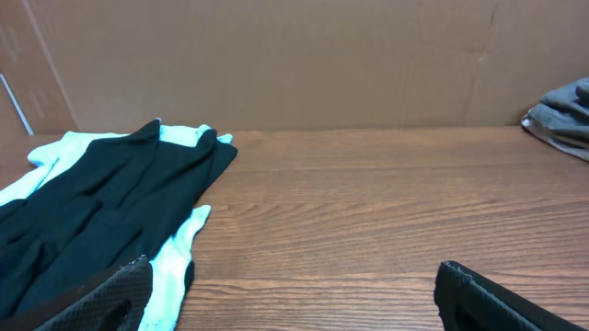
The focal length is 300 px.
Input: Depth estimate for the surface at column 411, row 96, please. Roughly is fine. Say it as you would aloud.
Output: Sixty centimetres.
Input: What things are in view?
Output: A wooden table, a brown panel behind it, black and light blue fabric on the left, dark folded fabric on the right, and two dark gripper fingers.
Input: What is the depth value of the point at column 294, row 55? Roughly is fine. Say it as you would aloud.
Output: Fifty-five centimetres.
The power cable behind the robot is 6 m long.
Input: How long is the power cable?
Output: 6 m long.
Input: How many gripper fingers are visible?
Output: Two gripper fingers are visible.
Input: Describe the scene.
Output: A brown wood-grain surface stands in front of a plain brown panel. Rumpled black and light blue fabric lies on the left, and a dark grey folded fabric sits at the right edge. Two dark gripper fingers reach in from the bottom corners.
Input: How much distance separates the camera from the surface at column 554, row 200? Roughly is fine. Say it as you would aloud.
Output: Forty centimetres.
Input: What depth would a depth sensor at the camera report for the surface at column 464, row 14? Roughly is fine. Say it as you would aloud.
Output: Fifty-three centimetres.
